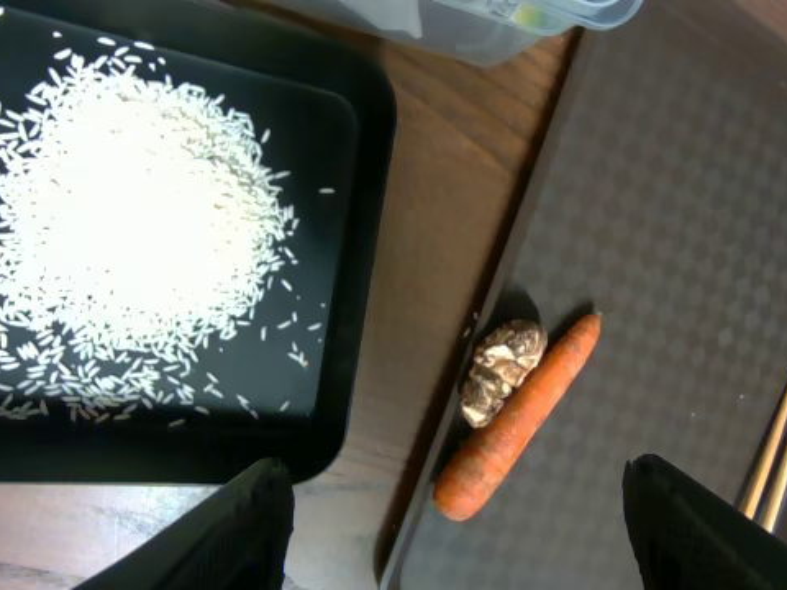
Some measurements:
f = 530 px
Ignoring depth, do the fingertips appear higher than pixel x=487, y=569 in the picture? yes
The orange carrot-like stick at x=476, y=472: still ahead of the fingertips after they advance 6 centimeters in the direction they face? yes
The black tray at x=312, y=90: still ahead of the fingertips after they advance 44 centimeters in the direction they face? no
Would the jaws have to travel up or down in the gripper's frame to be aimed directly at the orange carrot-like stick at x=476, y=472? down
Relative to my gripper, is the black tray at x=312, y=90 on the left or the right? left
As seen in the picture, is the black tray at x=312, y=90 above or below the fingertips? above
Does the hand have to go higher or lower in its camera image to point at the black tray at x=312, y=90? up
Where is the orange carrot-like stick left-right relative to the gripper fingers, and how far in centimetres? right: 0.9
